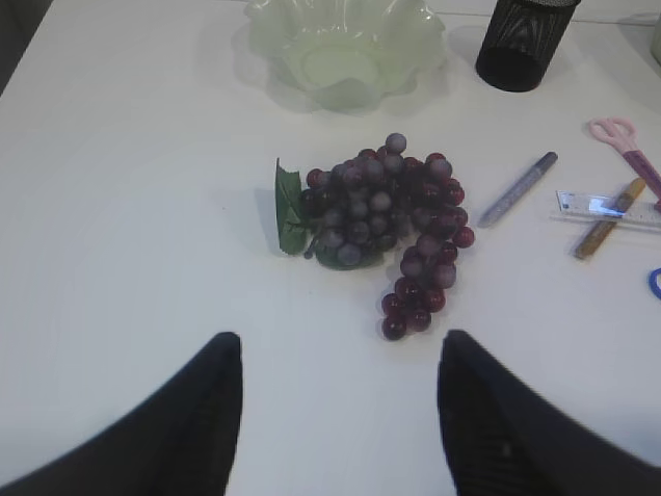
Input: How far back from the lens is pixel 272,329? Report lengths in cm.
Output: Pixel 272,329 is at a depth of 38.5 centimeters.
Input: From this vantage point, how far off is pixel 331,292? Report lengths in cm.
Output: The estimated depth of pixel 331,292 from the camera is 40.8 centimeters.
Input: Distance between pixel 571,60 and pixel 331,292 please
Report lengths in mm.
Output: The segment joining pixel 571,60 and pixel 331,292 has a length of 471 millimeters.
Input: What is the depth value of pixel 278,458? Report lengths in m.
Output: From the viewpoint of this photo, pixel 278,458 is 0.331 meters away.
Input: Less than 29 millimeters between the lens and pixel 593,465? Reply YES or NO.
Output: NO.
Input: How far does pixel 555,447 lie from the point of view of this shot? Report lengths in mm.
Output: Pixel 555,447 has a depth from the camera of 73 millimeters.
